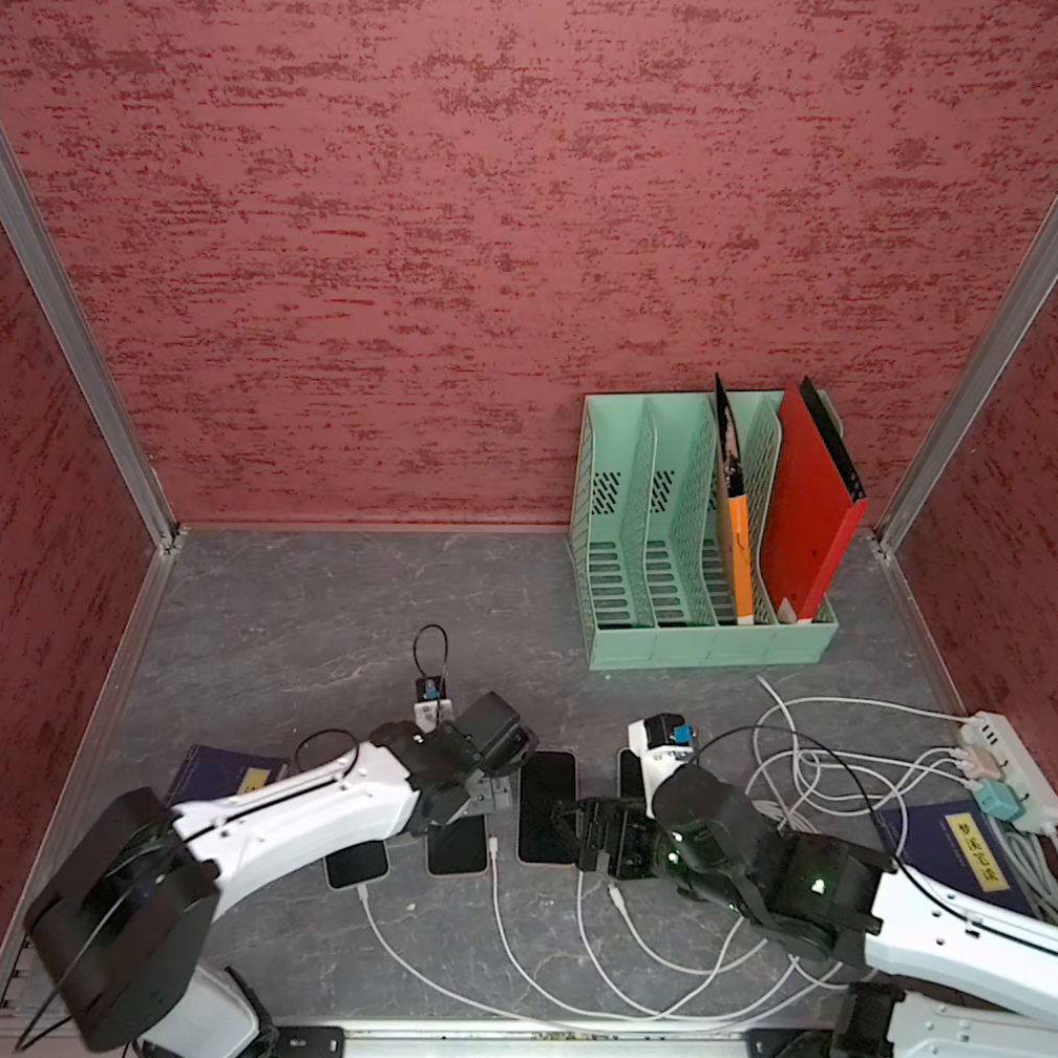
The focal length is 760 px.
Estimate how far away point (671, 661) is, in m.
1.061
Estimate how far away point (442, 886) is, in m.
0.874
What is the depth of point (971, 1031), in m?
0.592
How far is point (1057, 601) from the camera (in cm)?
91.9
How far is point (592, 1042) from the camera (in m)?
0.782
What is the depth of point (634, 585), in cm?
114.4
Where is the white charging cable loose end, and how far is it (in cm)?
(657, 955), 82.0 cm
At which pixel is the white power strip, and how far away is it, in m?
(1042, 809), 0.900 m
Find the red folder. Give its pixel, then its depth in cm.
(822, 510), 86.1 cm
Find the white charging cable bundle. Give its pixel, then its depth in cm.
(812, 756), 93.8 cm
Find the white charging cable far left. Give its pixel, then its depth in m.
(403, 964), 0.818 m
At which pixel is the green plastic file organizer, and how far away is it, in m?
(655, 586), 1.155 m
